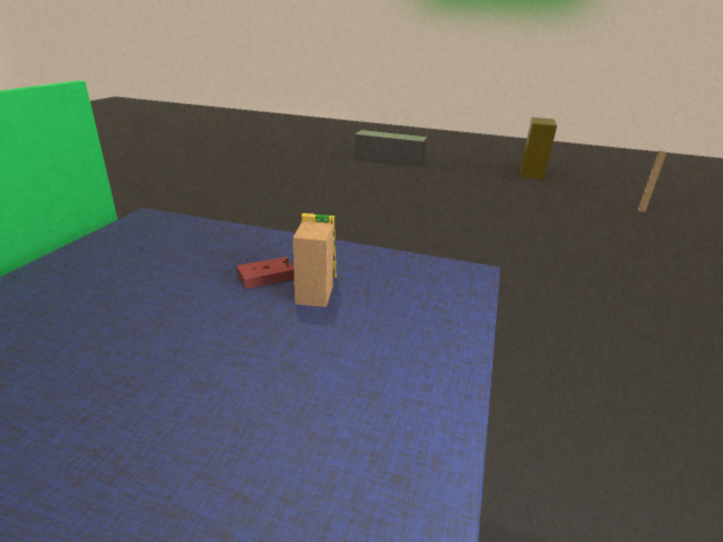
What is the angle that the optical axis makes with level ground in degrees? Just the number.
29
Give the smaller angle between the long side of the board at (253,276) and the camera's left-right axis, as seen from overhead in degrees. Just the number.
27
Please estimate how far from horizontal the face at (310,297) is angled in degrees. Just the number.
90
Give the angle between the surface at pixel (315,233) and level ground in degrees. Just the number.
0
